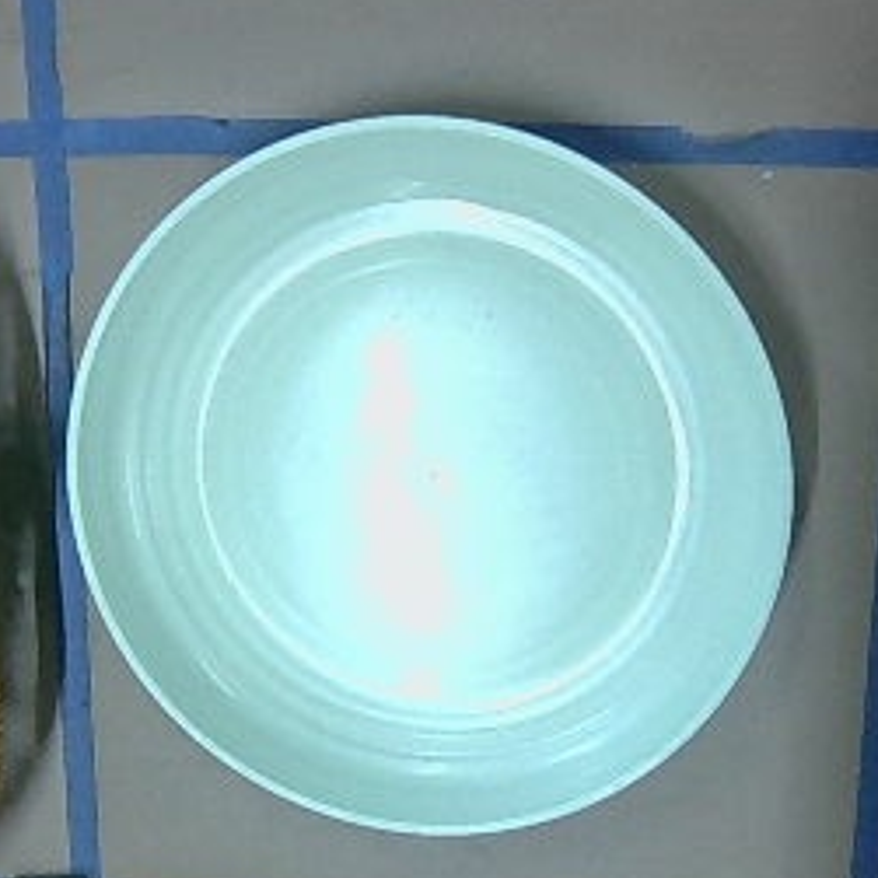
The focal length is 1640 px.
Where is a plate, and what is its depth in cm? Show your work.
Location: (428, 442)
Edge pixels: (131, 262), (726, 687)
Span in the image = sqrt((726 - 131)**2 + (687 - 262)**2) = 731 px
Real span ~ 19.6 cm
Depth = focal length * real span / span in the image = 1640 * 19.6 / 731 = 44.0 cm
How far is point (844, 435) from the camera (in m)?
0.442
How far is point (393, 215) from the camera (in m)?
0.435
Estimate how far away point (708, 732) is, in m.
0.471
